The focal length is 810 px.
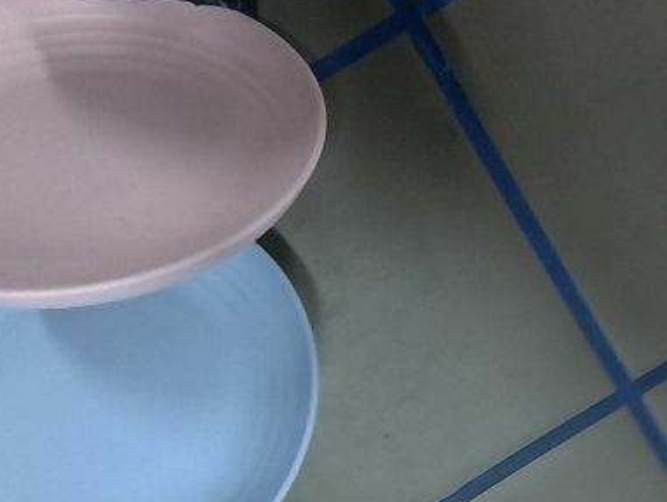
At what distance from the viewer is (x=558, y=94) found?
393mm

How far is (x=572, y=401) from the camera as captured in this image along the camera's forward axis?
0.402 meters

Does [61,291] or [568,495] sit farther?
[568,495]

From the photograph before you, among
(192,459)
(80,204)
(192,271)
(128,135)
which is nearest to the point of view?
(192,271)

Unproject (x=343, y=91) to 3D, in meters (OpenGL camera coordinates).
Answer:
(0.006, 0.076, -0.397)

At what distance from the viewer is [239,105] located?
35.3 cm

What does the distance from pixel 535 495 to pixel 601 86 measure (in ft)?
0.689

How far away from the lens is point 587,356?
401 mm

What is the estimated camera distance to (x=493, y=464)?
0.406 metres

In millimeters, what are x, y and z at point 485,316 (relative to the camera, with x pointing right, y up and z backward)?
(76, -33, -401)

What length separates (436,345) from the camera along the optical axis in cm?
40.3

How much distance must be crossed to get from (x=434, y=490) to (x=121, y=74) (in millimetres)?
249

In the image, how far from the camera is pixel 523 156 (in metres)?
0.396

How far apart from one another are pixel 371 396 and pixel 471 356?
0.054 metres

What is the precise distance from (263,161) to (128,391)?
14.3cm

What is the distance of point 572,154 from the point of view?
39.5cm

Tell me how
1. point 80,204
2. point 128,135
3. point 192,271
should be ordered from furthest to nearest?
1. point 128,135
2. point 80,204
3. point 192,271

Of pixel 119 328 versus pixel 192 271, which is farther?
pixel 119 328

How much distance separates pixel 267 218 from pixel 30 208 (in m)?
0.106

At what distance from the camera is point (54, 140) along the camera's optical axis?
346 mm

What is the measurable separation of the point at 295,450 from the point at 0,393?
5.63 inches

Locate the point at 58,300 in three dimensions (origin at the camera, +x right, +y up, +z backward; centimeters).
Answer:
(-8.7, -1.6, -26.7)

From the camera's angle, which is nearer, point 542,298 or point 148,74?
point 148,74
